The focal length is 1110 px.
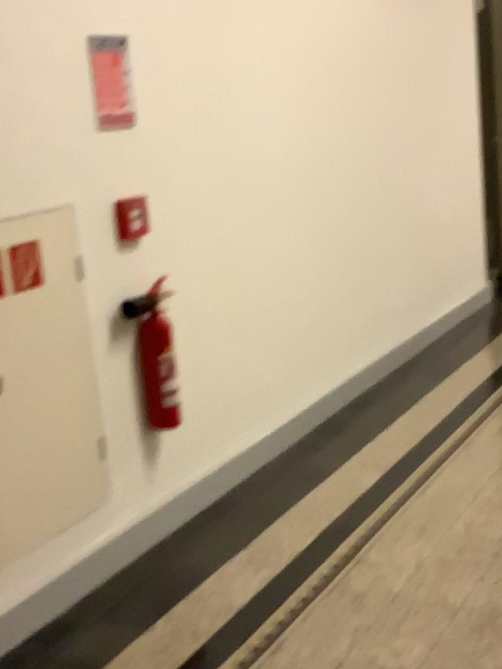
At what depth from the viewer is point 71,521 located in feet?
11.6

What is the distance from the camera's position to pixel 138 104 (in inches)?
149

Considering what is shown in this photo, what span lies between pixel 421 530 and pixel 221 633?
2.93 feet

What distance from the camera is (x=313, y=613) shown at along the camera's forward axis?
10.4 feet

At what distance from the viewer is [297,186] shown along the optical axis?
15.8ft

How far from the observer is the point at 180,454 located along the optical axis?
4086 millimetres

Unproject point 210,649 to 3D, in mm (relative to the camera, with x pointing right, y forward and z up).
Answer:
(-108, 3015, -849)

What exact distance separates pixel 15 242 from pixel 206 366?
1.22 meters

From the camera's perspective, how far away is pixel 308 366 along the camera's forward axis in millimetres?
4937

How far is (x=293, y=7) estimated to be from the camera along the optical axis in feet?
15.6

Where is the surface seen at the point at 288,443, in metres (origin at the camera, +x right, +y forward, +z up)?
(0.16, 4.71, -0.46)

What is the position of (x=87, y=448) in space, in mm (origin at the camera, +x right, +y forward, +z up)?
(-529, 3588, -369)

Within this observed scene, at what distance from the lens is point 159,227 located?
3943 millimetres

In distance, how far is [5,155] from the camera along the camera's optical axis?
3.20 meters
